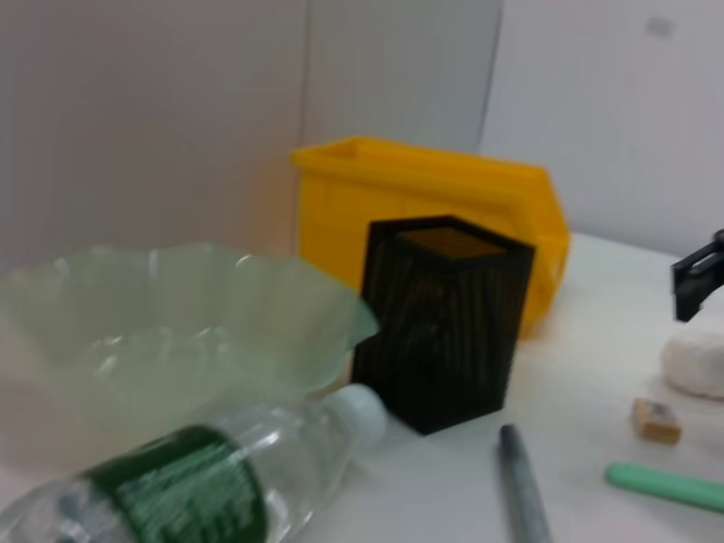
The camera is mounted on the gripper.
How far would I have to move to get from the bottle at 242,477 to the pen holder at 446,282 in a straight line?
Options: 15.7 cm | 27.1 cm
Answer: 15.7 cm
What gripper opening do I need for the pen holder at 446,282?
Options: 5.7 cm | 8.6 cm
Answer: 8.6 cm
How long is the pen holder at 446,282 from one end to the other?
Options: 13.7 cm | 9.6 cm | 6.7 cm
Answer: 13.7 cm
